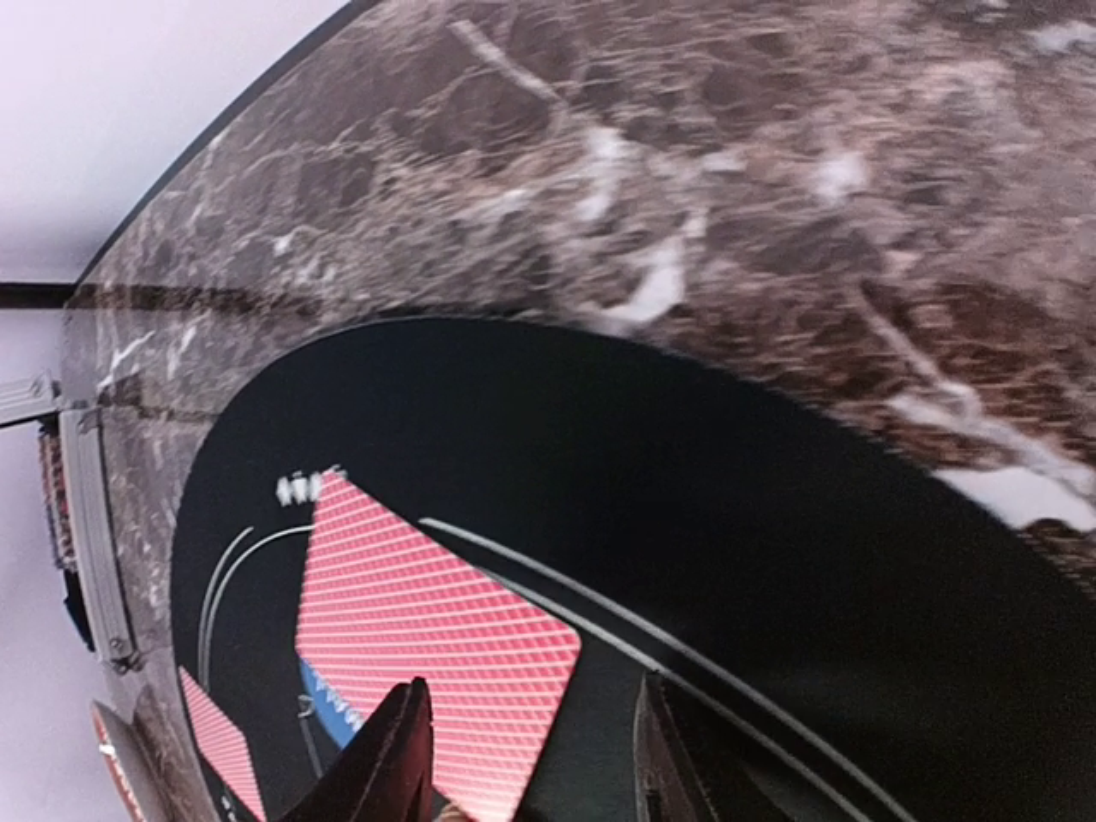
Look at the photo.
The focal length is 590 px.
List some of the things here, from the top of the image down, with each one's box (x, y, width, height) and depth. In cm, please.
black oval mat: [171, 319, 925, 503], 7.4 cm
red striped card: [296, 473, 285, 349], 14.1 cm
red striped card: [180, 666, 85, 156], 25.3 cm

